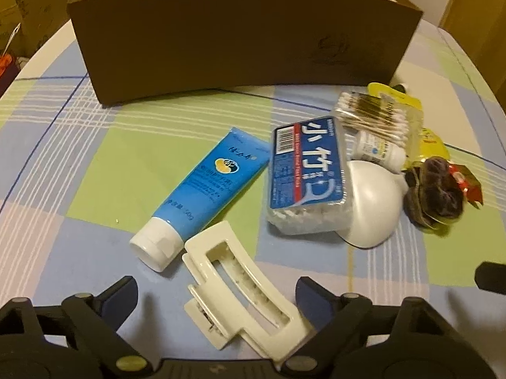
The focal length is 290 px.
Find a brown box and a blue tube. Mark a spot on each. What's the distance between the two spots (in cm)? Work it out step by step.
Brown box: at (242, 36), depth: about 22.0 cm
Blue tube: at (207, 192), depth: about 19.3 cm
Gap in the image plane: about 14.1 cm
Depth gap = 22.0 - 19.3 = 2.7 cm
Straight-line distance = sqrt(gap in the image plane^2 + depth gap^2) = sqrt(14.1^2 + 2.7^2) = 14.4 cm
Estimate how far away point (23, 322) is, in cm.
7.1
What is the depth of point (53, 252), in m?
0.188
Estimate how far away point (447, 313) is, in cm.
16.7
